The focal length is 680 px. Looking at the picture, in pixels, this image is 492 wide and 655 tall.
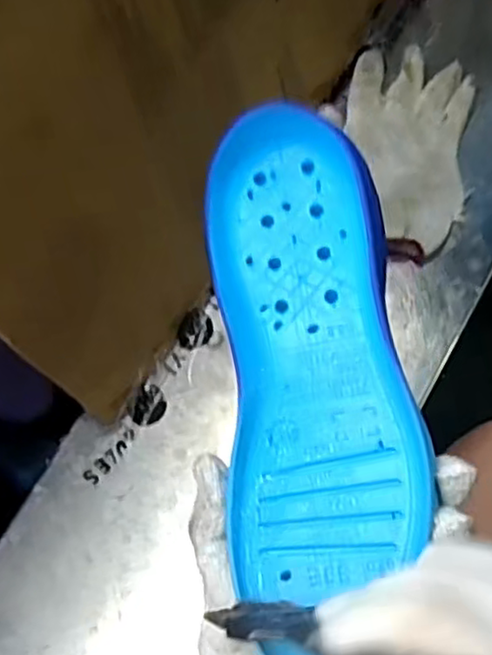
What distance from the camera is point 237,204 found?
341 millimetres

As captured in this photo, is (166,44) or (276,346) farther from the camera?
(166,44)

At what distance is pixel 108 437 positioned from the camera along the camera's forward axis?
0.58 meters

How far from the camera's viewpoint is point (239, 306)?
32.7cm

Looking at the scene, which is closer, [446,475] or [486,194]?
[446,475]

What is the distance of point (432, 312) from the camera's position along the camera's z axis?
580 mm

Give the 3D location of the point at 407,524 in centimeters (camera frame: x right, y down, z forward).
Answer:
(7.3, 8.8, 28.7)

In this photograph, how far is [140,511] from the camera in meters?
0.55

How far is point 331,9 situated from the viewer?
60.4 centimetres

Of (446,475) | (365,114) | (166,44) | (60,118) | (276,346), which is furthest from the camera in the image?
(365,114)

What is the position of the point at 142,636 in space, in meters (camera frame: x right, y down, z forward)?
(-0.083, 0.246, 0.514)

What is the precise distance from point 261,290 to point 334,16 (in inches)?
14.72

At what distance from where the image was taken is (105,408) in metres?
0.55

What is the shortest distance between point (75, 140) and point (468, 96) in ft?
1.25

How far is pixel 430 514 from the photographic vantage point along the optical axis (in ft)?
0.93

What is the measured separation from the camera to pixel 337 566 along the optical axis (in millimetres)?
293

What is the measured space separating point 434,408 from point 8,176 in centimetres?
89.5

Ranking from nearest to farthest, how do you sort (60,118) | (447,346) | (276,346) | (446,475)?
(446,475) < (276,346) < (60,118) < (447,346)

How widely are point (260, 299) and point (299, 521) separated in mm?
106

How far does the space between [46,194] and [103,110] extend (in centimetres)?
5.6

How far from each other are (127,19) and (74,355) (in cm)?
20.7

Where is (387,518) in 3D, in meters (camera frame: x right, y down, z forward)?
(0.064, 0.088, 0.293)

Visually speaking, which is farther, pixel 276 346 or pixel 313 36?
pixel 313 36
